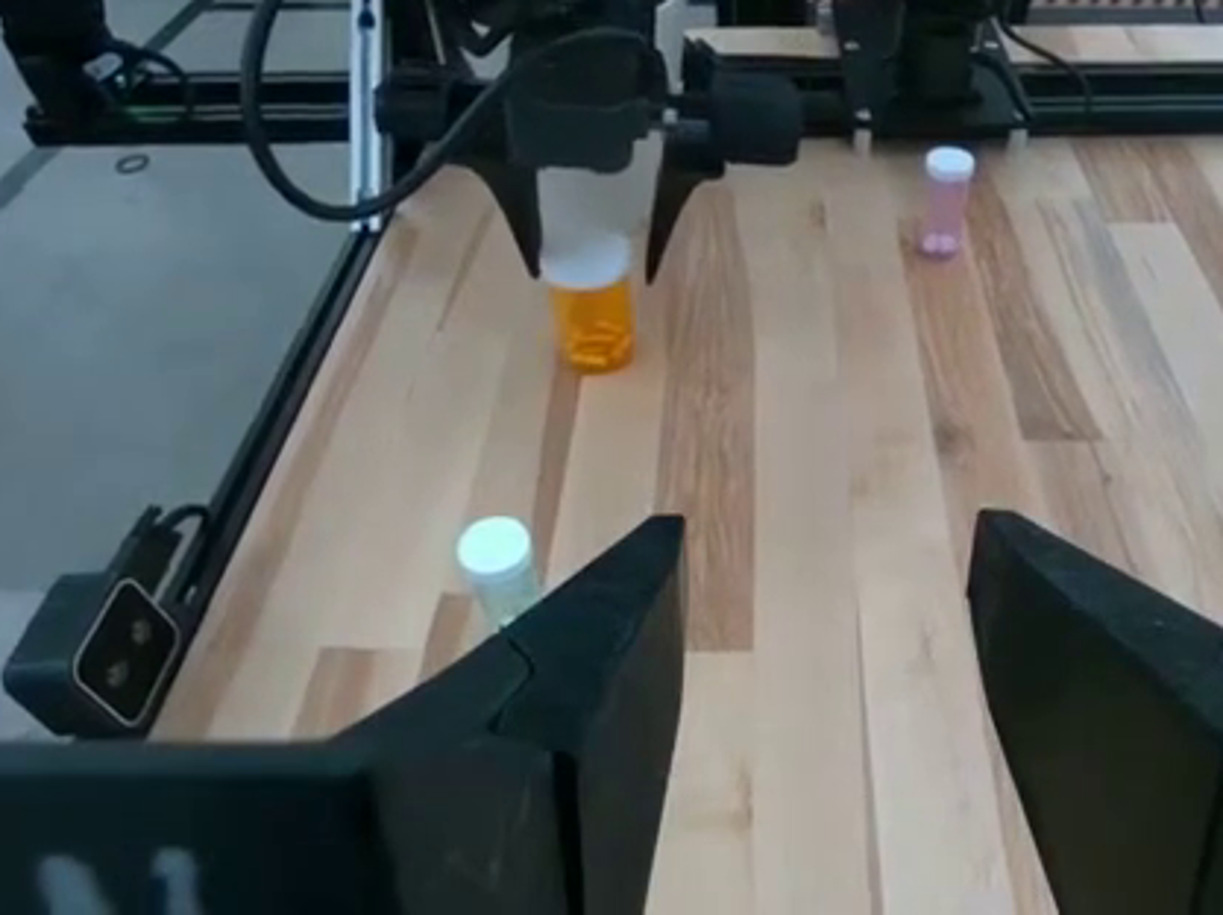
The small orange bottle has a width of 37 mm.
Of the pair the white cap seen at (948,162) and the small orange bottle, the one farther out is the white cap.
